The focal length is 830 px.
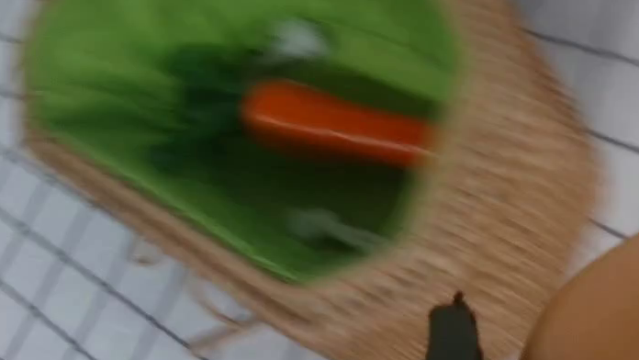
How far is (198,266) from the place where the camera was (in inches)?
13.97

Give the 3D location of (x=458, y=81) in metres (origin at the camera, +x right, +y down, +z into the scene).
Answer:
(0.054, -0.039, 0.322)

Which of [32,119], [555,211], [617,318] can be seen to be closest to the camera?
[617,318]

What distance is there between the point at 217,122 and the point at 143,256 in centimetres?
10.3

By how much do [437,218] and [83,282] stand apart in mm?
320

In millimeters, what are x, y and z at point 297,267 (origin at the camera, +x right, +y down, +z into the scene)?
(-9, 36, 345)

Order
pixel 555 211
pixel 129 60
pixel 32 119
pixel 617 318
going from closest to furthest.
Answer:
pixel 617 318 → pixel 555 211 → pixel 32 119 → pixel 129 60

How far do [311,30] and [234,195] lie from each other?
10.4cm

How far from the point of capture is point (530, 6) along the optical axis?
1.452 ft

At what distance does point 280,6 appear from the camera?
0.470 metres

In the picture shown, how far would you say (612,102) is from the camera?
402mm

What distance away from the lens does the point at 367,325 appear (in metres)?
0.325

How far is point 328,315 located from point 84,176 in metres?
0.162

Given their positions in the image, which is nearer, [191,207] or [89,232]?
[191,207]

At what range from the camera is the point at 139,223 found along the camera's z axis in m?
0.387

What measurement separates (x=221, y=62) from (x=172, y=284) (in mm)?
139

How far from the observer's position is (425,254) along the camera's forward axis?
0.315m

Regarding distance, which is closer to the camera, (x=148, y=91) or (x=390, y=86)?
(x=390, y=86)

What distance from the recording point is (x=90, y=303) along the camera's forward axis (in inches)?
21.59

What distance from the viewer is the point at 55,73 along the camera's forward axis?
0.467m

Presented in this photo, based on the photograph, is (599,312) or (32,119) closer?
(599,312)

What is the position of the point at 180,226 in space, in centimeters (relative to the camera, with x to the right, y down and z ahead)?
(-6.1, 2.0, 36.8)

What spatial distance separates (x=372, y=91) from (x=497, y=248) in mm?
142
